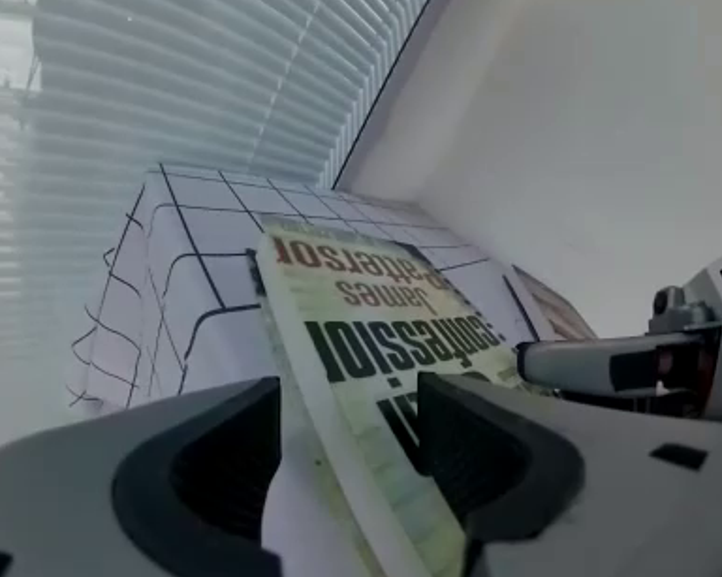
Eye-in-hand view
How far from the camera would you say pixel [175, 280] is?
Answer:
156 mm.
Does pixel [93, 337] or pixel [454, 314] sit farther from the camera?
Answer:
Pixel [93, 337].
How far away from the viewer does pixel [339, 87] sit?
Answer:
360 mm.
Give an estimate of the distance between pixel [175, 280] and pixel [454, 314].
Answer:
166 mm.
